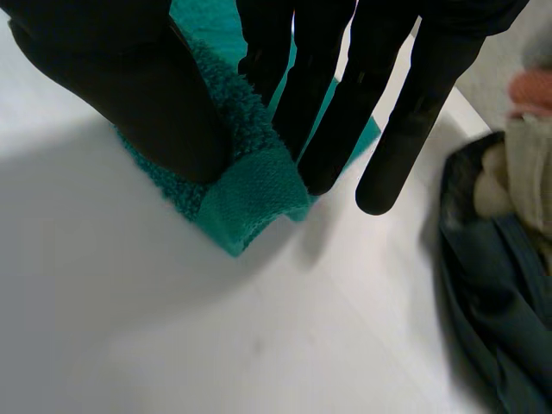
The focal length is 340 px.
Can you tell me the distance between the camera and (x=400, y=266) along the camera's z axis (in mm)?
196

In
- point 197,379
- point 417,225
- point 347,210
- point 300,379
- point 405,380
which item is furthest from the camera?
point 417,225

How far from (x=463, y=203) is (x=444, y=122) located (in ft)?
0.69

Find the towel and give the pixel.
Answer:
(250,199)

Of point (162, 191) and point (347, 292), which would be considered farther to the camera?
point (347, 292)

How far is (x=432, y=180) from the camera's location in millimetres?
287

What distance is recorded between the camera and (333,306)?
0.15 meters

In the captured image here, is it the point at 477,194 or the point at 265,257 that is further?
the point at 477,194

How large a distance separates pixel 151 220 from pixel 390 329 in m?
0.12

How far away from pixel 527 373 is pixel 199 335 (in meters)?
0.15

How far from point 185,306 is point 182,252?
1.9 centimetres

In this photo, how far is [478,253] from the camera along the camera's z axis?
0.588 ft

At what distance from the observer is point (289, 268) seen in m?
0.15

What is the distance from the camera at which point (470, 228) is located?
184 millimetres

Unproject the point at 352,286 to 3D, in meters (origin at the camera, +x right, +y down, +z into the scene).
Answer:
(0.038, 0.040, 0.164)

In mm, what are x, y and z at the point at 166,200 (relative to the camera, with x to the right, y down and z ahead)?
(-39, -1, 127)

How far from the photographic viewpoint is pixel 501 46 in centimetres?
51.6

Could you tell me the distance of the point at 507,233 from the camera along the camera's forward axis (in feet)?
0.58
